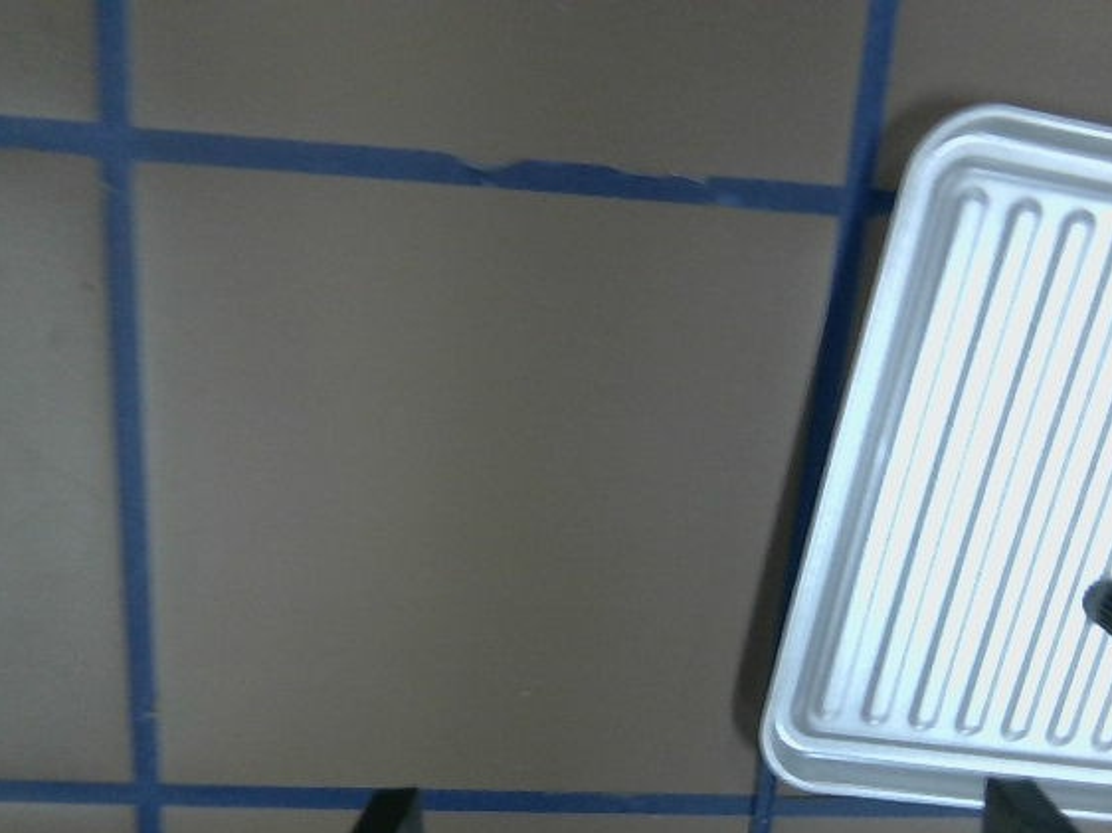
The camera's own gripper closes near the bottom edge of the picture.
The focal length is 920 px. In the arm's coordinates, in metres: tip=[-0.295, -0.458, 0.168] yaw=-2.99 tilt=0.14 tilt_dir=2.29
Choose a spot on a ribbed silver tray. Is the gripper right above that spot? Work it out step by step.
Ribbed silver tray: pixel (1049, 430)
Going straight down, the gripper lands at: (625, 522)
Error right in the picture ≈ 0.156 m
Error up in the picture ≈ 0.029 m
Picture right, in the arm's axes = (cos(yaw), sin(yaw)) = (cos(-2.99), sin(-2.99)) = (-0.989, -0.151)
Picture up, in the arm's axes = (-sin(yaw), cos(yaw)) = (0.151, -0.989)
Move = error right * picture right + error up * picture up = 0.156 * (-0.989, -0.151) + 0.029 * (0.151, -0.989) = (-0.150, -0.052) m
Goal = tip + move = (-0.295, -0.458) + (-0.150, -0.052) = (-0.445, -0.510) m
Length of the move = sqrt((-0.150)^2 + (-0.052)^2) = 0.159 m
Lined up (within 0.02 m)? 0.159 >= 0.02, so no
